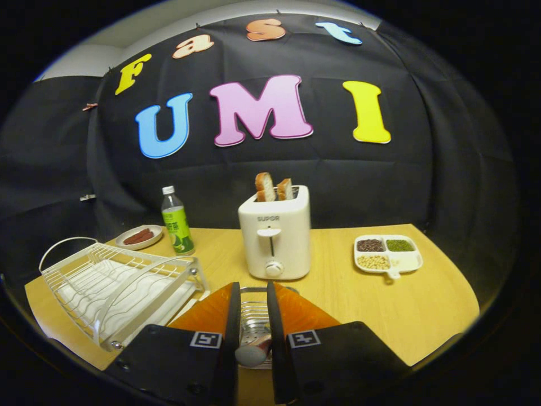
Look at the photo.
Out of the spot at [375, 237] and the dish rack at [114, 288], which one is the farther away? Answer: the spot at [375, 237]
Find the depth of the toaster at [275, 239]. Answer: about 11.4 in
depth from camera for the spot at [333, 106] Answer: about 21.1 in
